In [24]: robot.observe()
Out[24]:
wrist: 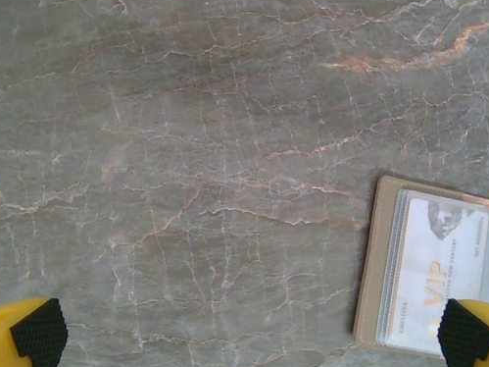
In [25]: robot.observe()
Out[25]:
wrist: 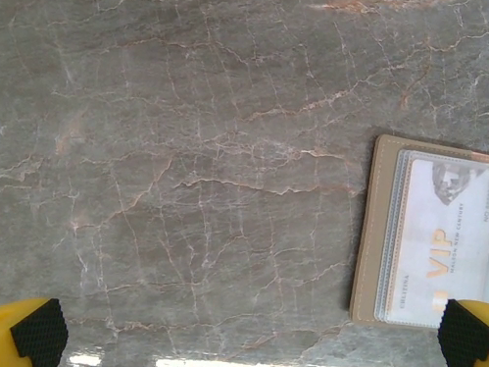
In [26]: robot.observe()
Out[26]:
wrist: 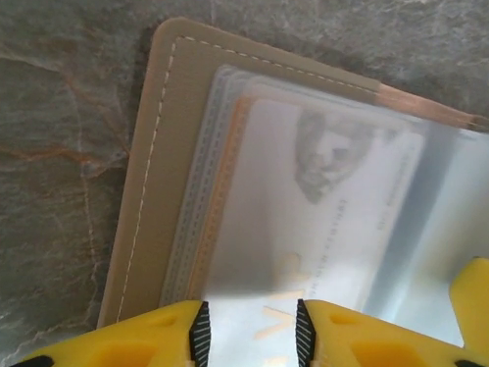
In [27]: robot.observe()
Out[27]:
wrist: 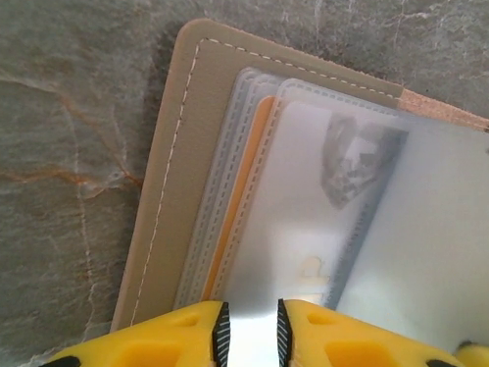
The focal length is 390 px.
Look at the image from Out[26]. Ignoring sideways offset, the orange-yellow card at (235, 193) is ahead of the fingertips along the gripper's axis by 0.010 m.
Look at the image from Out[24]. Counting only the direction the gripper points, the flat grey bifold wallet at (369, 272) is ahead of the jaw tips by 0.121 m.
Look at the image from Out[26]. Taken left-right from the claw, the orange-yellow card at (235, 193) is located 0.004 m to the left.
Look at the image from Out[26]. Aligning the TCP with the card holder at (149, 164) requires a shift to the left.
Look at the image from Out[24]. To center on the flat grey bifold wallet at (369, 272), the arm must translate right.
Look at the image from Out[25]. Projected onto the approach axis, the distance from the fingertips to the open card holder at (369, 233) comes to 0.111 m.
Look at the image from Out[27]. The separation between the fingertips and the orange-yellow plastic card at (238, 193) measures 0.031 m.
